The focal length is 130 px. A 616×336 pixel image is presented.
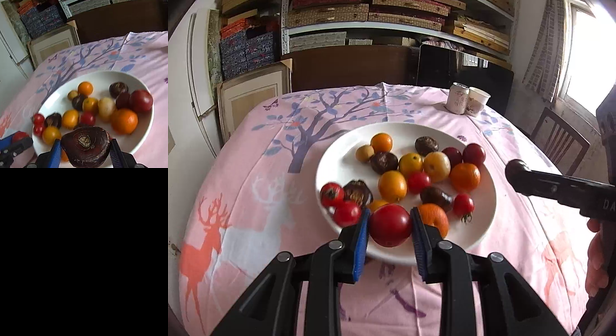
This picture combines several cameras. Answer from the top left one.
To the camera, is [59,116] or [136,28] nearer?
[59,116]

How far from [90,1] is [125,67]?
101.5cm

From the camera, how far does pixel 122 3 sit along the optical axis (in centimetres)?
94.6

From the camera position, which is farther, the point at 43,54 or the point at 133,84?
the point at 43,54

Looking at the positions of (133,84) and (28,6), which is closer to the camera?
(133,84)

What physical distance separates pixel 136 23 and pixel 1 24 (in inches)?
54.57

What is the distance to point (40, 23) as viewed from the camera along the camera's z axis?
4.586 ft

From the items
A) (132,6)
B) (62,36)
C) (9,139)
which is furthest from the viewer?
(62,36)

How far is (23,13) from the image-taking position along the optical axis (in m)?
1.356

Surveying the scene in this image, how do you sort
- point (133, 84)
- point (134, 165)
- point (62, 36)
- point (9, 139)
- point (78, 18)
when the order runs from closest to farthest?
point (134, 165) → point (9, 139) → point (133, 84) → point (78, 18) → point (62, 36)

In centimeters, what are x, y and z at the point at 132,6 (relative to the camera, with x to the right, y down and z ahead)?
(39.4, -68.1, 93.0)

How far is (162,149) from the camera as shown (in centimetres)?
16.3

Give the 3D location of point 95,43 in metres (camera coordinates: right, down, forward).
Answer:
(0.056, -0.204, 0.639)

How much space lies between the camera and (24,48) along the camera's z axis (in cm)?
149.1

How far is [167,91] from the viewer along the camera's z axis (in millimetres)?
252

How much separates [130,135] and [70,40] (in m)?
1.201

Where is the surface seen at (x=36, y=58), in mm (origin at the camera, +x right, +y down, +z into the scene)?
(-560, -317, 1488)

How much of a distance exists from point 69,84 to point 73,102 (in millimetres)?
72

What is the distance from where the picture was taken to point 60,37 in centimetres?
128.0

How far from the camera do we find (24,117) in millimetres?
370

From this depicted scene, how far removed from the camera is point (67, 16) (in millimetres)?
1210

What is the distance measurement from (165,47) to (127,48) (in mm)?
145

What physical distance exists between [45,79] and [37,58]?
1069 millimetres
